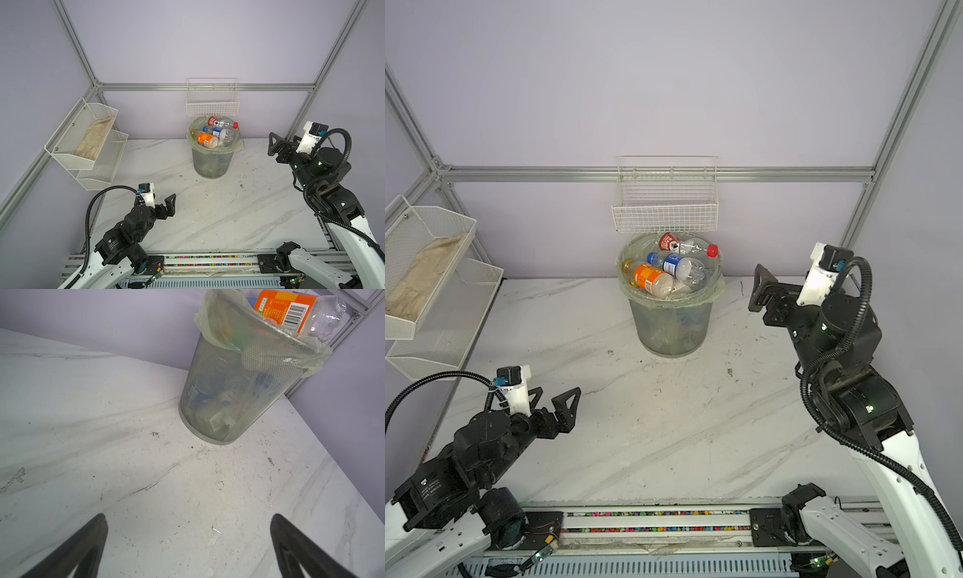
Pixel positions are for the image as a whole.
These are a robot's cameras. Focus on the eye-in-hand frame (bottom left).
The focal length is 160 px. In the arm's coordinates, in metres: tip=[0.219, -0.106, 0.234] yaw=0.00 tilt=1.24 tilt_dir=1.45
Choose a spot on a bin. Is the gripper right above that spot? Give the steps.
Bin: at (238, 389)
Going straight down, the gripper lands at: (140, 569)
Gap right in the picture ≈ 0.122 m
Gap up in the picture ≈ 0.254 m
Picture right, in the arm's axes = (cos(yaw), sin(yaw)) = (cos(0.00), sin(0.00)) = (1.000, 0.000)
Picture up, in the arm's axes = (-sin(yaw), cos(yaw)) = (0.000, 1.000)
Move = gap right × picture right + gap up × picture up = 0.122 × (1.000, 0.000) + 0.254 × (0.000, 1.000) = (0.122, 0.254) m
Goal = tip + move = (0.219, -0.106) + (0.122, 0.254) = (0.341, 0.148) m
Distance to move = √(0.122² + 0.254²) = 0.282 m
Lined up (within 0.02 m)? 0.282 ≥ 0.02, so no
